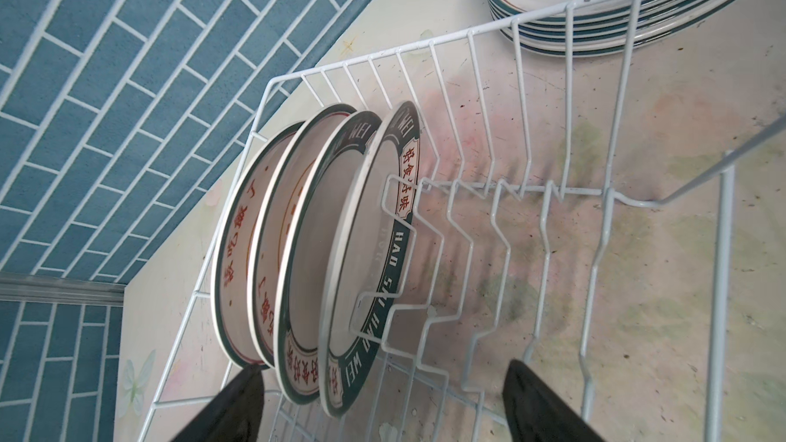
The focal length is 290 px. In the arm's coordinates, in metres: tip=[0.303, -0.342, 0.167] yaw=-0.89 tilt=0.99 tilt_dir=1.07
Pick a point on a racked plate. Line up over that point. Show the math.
Racked plate: at (395, 255)
Where the gripper would land: (482, 356)
Offset right in the image ≈ -0.060 m
Offset up in the image ≈ 0.075 m
Image right, in the arm's axes = (cos(yaw), sin(yaw)) = (cos(-0.89), sin(-0.89)) = (0.629, -0.777)
Image up, in the arm's axes = (-sin(yaw), cos(yaw)) = (0.777, 0.629)
Move = offset right × image right + offset up × image up = -0.060 × (0.629, -0.777) + 0.075 × (0.777, 0.629) = (0.021, 0.094) m
Goal = tip + move = (0.303, -0.342) + (0.021, 0.094) = (0.324, -0.248) m
Length of the move = √(0.021² + 0.094²) = 0.096 m
Lined up to begin with (within 0.02 m)? 0.096 ≥ 0.02, so no
